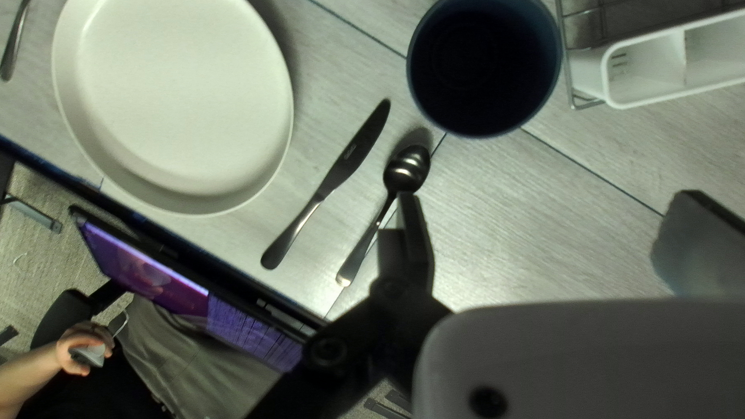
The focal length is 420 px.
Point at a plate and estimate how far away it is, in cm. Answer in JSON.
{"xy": [172, 77], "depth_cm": 42.6}
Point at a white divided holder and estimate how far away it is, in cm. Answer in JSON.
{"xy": [679, 61], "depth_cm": 28.3}
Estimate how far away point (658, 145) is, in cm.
38.7
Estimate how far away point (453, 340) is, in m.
0.079
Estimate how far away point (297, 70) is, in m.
0.408
